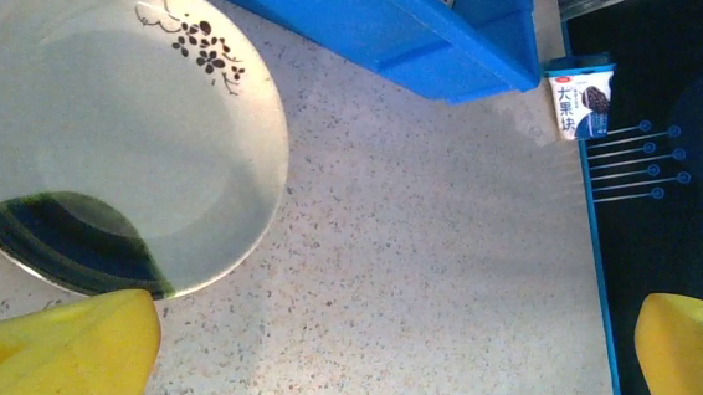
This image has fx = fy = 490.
| gripper advance to level with the cream plate at (x=128, y=155) | 12.5 cm |
| lateral move to align with the cream plate at (x=128, y=155) | Left 12.4 cm |
